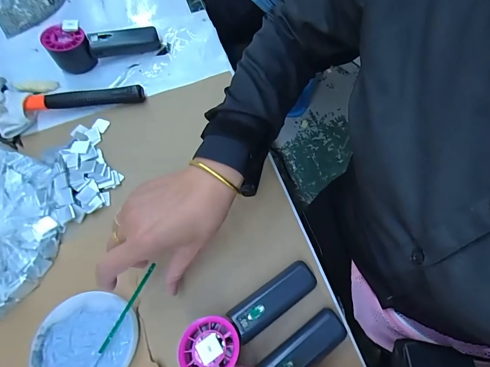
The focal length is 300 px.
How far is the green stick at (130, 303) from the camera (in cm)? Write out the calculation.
Edge pixels: (154, 263), (99, 355)
Physical size ≈ 11.9 cm
Size in the image = √((154 - 99)² + (355 - 263)²) = 107 px
Distance = focal length × physical size / size in the image = 300 × 11.9 / 107 = 33.4 cm
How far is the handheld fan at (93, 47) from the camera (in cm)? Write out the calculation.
Edge pixels: (40, 42), (161, 44)
Physical size ≈ 19.1 cm
Size in the image = √((161 - 40)² + (44 - 42)²) = 121 px
Distance = focal length × physical size / size in the image = 300 × 19.1 / 121 = 47.4 cm
